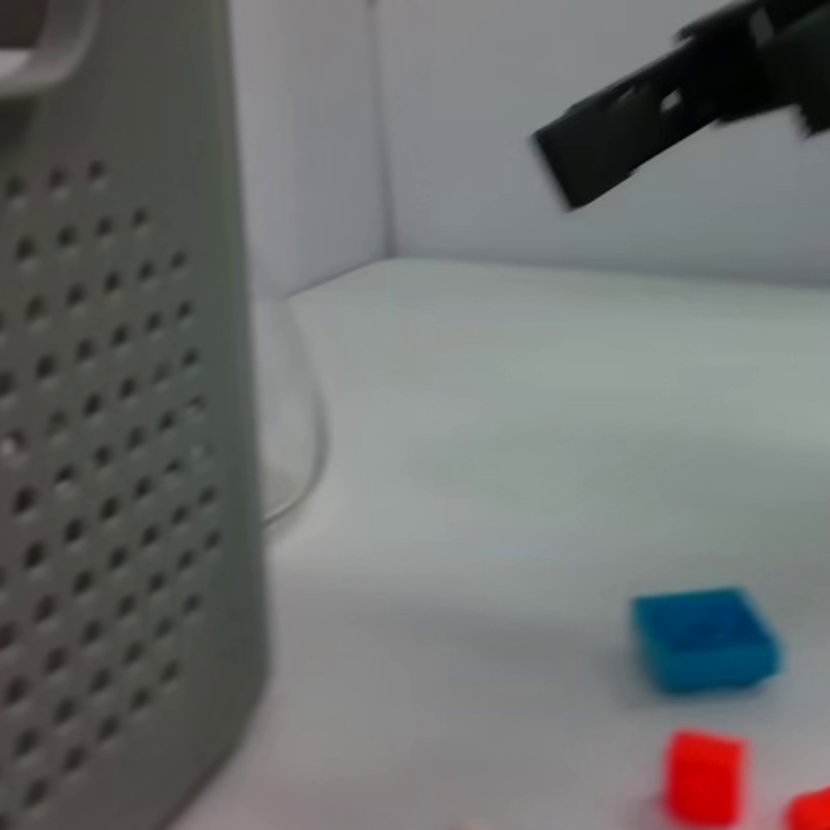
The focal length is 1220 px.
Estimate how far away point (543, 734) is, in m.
0.297
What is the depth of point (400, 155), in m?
0.816
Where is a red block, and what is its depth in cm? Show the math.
Position in the image: (704, 762)
Endpoints: (700, 825), (707, 733)
Span in the image = √((707 − 700)² + (825 − 733)²) = 92 px
Actual span ≈ 1.9 cm
Depth = focal length × actual span / span in the image = 1220 × 1.9 / 92 = 25.2 cm
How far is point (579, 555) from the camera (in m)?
0.389
